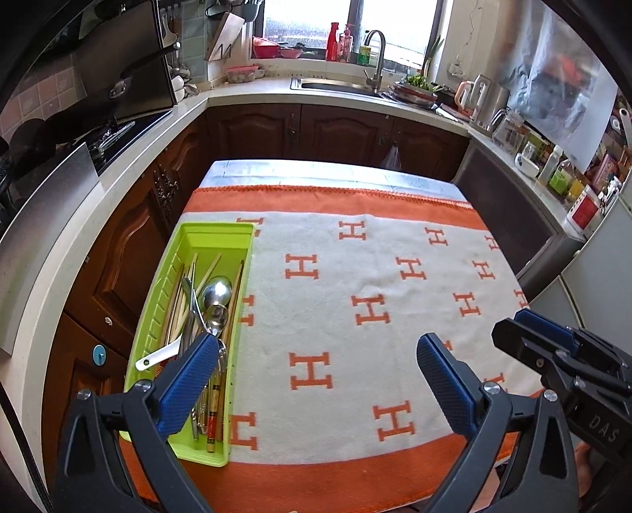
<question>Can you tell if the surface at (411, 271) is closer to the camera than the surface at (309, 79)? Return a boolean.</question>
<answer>True</answer>
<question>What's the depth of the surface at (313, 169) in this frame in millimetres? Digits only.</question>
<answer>528</answer>
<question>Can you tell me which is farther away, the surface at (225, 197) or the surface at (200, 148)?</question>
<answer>surface at (200, 148)</answer>
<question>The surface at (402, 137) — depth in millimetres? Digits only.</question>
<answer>841</answer>
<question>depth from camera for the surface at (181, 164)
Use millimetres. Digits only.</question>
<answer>602</answer>
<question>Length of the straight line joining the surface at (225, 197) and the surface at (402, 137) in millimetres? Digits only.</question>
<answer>780</answer>
